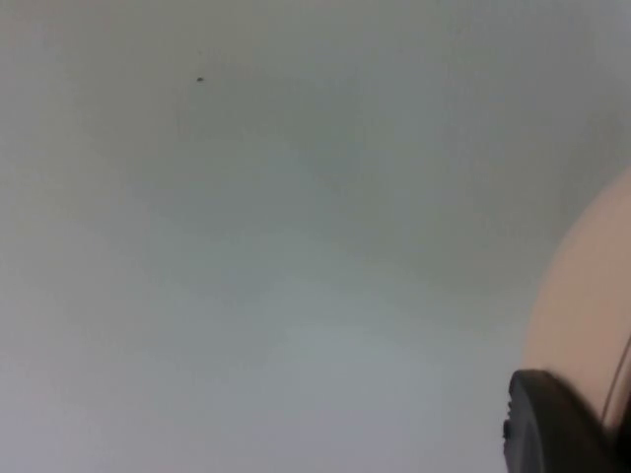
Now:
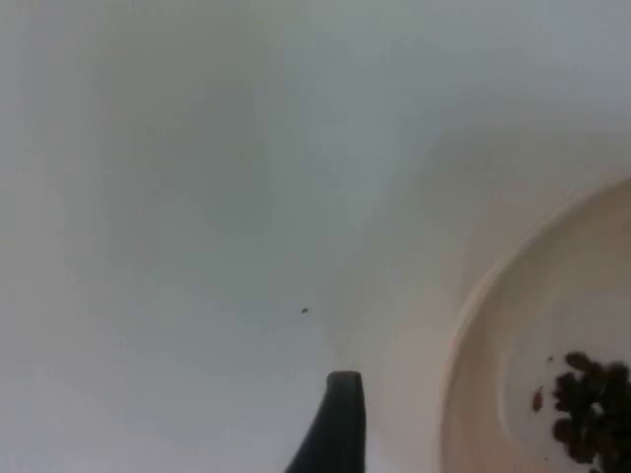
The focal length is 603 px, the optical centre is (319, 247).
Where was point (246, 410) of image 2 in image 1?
[132, 170]
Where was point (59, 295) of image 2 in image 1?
out of view
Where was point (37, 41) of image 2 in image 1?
out of view
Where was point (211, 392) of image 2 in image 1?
[101, 149]
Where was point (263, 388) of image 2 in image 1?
[150, 153]
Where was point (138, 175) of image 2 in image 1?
out of view
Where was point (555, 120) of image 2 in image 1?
out of view
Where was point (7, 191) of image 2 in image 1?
out of view
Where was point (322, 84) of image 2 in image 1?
out of view
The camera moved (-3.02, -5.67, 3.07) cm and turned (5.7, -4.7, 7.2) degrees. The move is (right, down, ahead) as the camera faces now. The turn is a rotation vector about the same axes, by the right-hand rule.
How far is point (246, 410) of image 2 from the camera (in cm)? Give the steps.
Match in image 1: (132, 170)
Lens distortion: small
With the camera's turn undone = (132, 170) rotated by (-5.7, 4.7, -7.2) degrees = (182, 252)
Parallax in y = 252 - 410 = -158 px
Pixels from centre = 252 - 247 = 5 px
Depth = (focal length * move down - pixels from centre * move ahead) / parallax = (603 * (-5.67) - 5 * 3.07) / (-158) = (-3419.01 - 15.35) / (-158) = -3434.36 / (-158) = 21.7 cm
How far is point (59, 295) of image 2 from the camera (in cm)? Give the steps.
Match in image 1: out of view, so can't triangulate
Depth: about 21.5 cm
